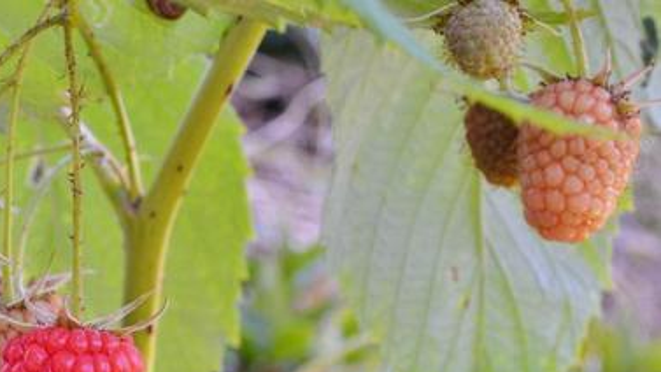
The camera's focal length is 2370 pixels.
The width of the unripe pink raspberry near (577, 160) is 1.5cm.
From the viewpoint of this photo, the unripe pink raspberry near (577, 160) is 30.9cm away.
